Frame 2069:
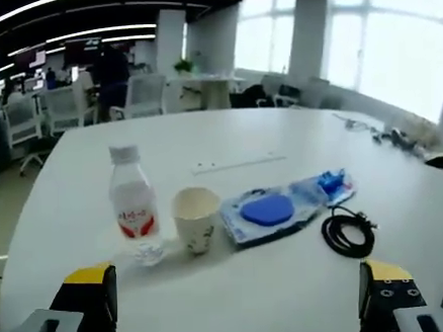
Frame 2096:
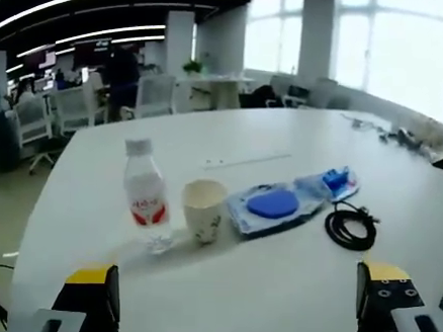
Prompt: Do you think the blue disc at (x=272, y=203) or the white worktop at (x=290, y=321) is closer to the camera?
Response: the white worktop

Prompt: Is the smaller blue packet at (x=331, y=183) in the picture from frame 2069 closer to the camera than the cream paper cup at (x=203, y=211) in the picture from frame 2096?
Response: nope

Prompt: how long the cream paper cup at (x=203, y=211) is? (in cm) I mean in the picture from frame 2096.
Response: 10.1 cm

